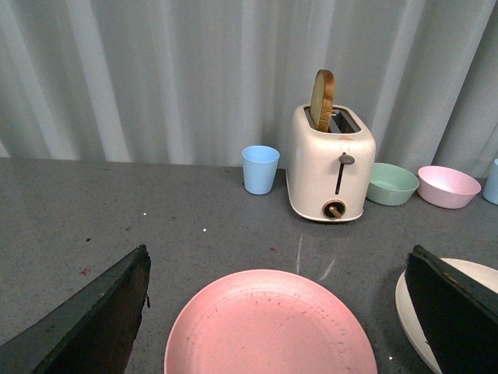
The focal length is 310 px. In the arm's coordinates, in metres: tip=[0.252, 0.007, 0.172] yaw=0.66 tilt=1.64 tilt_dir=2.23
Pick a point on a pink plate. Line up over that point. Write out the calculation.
Pink plate: pixel (268, 326)
Going straight down, the gripper lands: below the picture
Error right in the picture ≈ 0.025 m
Error up in the picture ≈ 0.193 m
Picture right, in the arm's axes = (cos(yaw), sin(yaw)) = (cos(0.66), sin(0.66)) = (0.790, 0.613)
Picture up, in the arm's axes = (-sin(yaw), cos(yaw)) = (-0.613, 0.790)
Move = error right × picture right + error up × picture up = 0.025 × (0.790, 0.613) + 0.193 × (-0.613, 0.790) = (-0.099, 0.168) m
Target = tip + move = (0.252, 0.007) + (-0.099, 0.168) = (0.153, 0.175) m
Distance to move = √((-0.099)² + 0.168²) = 0.195 m
Already lined up (within 0.02 m)? 0.195 ≥ 0.02, so no
